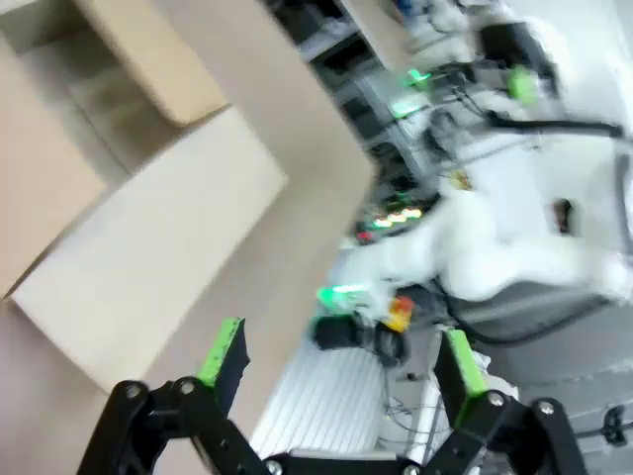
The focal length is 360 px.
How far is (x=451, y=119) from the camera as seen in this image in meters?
2.408

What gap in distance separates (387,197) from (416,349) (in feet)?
3.693

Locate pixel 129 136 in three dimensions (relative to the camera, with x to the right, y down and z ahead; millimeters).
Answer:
(-246, -140, 413)

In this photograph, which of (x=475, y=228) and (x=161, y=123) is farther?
(x=475, y=228)

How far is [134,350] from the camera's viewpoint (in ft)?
0.858

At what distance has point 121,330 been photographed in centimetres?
25.8

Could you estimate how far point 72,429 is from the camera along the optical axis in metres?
0.269

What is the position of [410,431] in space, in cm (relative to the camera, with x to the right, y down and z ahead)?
(25.2, 50.4, 84.5)

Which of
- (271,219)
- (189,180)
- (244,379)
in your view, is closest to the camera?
(189,180)

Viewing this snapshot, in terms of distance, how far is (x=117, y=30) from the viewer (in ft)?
0.986

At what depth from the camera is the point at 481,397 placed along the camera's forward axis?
10.3 centimetres

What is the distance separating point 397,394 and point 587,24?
3.003 m

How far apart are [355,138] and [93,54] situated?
2.156ft

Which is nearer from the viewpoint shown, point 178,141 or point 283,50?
point 178,141

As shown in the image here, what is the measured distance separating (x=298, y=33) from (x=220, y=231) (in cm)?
249.9

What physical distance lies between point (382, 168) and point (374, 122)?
0.398m

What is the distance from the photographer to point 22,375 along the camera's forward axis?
0.248 metres

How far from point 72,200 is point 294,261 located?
390 mm

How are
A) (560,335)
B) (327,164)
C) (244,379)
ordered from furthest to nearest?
(560,335)
(327,164)
(244,379)

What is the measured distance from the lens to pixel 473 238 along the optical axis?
2.137ft

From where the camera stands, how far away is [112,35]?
29.3cm

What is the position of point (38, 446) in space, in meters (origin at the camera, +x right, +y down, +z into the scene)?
(-0.274, 0.201, 0.233)

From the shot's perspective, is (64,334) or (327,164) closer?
(64,334)
